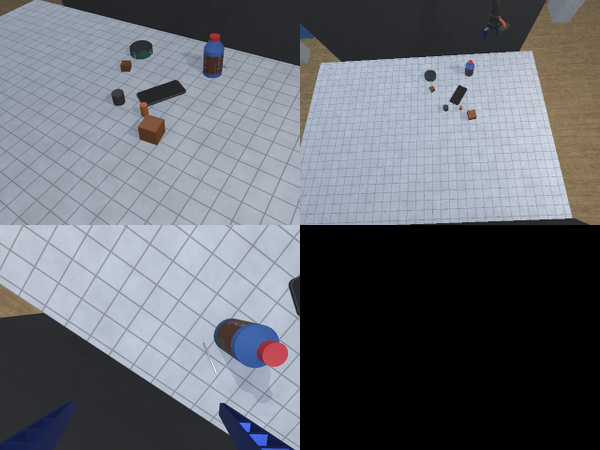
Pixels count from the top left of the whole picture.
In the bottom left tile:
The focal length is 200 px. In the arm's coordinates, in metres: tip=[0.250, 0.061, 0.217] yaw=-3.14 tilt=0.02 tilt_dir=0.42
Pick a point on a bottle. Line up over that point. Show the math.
Bottle: at (250, 343)
Going straight down, the gripper lands at: (150, 338)
Offset right in the picture ~ 0.130 m
Offset up in the picture ~ 0.018 m (measured in the arm's xy plane; from this camera angle, the point appears below the landing spot)
Picture right, in the arm's axes = (cos(yaw), sin(yaw)) = (cos(-3.14), sin(-3.14)) = (-1.000, -0.002)
Picture up, in the arm's axes = (-sin(yaw), cos(yaw)) = (0.002, -1.000)
Move = offset right * picture right + offset up * picture up = 0.130 * (-1.000, -0.002) + 0.018 * (0.002, -1.000) = (-0.130, -0.018) m
Goal = tip + move = (0.250, 0.061) + (-0.130, -0.018) = (0.120, 0.043) m
Distance to move = sqrt((-0.130)**2 + (-0.018)**2) = 0.131 m
Lined up to begin with (within 0.02 m)? 0.131 >= 0.02, so no
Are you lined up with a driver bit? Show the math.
Driver bit: at (209, 357)
Going straight down, the gripper lands at: (150, 338)
Offset right in the picture ~ 0.113 m
Offset up in the picture ~ -0.034 m
Picture right, in the arm's axes = (cos(yaw), sin(yaw)) = (cos(-3.14), sin(-3.14)) = (-1.000, -0.002)
Picture up, in the arm's axes = (-sin(yaw), cos(yaw)) = (0.002, -1.000)
Move = offset right * picture right + offset up * picture up = 0.113 * (-1.000, -0.002) + (-0.034) * (0.002, -1.000) = (-0.113, 0.034) m
Goal = tip + move = (0.250, 0.061) + (-0.113, 0.034) = (0.137, 0.095) m
Distance to move = sqrt((-0.113)**2 + 0.034**2) = 0.118 m
Lined up (within 0.02 m)? 0.118 >= 0.02, so no
